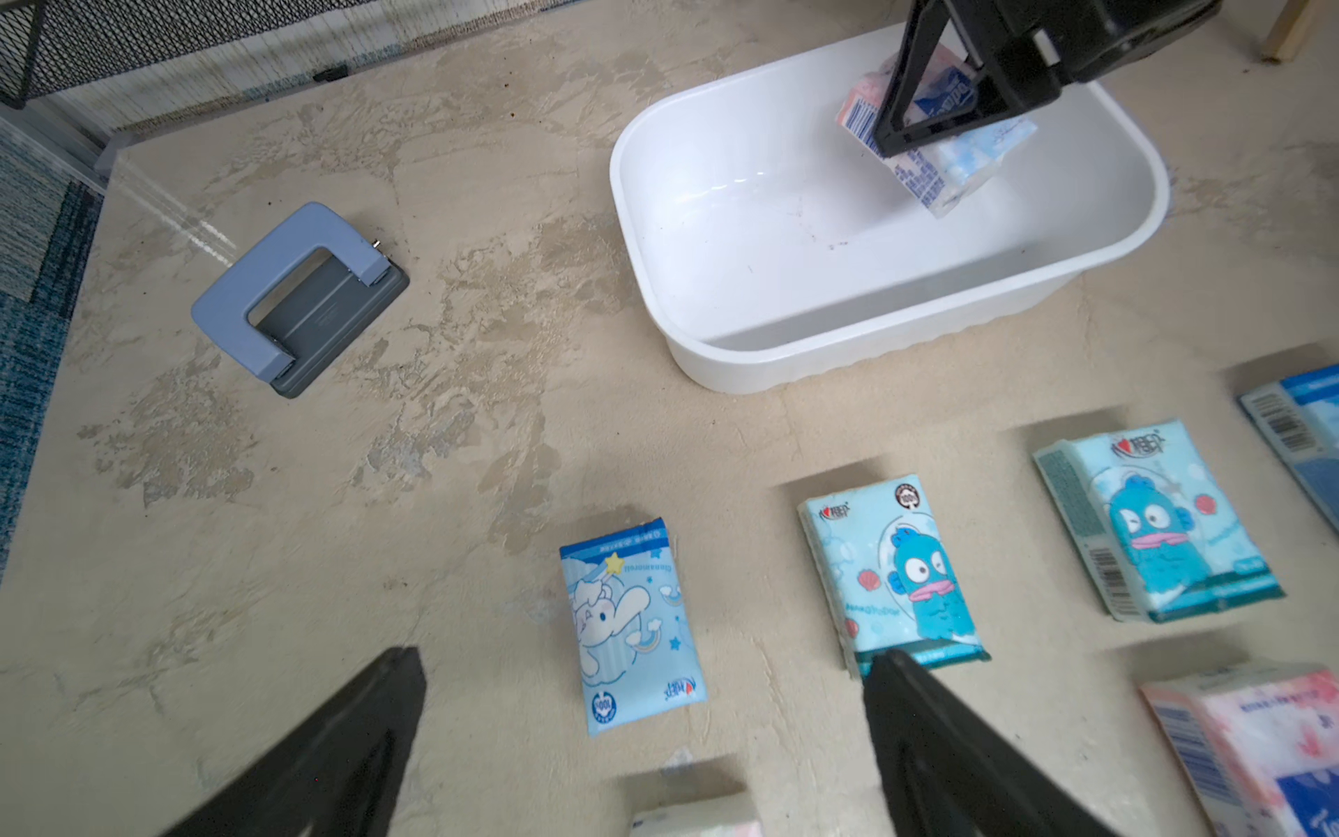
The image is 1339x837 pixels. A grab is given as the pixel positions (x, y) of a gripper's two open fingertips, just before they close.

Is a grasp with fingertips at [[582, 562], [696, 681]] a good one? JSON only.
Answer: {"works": false, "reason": "too_narrow"}

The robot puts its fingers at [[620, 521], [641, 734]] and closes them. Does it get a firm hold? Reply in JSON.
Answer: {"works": true}

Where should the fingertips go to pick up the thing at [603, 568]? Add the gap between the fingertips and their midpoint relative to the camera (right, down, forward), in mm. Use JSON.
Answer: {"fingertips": [[563, 640], [708, 596]], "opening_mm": 71, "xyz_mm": [-6, 94, 220]}

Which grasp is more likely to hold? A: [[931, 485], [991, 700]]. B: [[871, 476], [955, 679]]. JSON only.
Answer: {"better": "B", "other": "slips"}

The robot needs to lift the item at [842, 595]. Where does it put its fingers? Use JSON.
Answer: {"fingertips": [[799, 595], [955, 557]]}

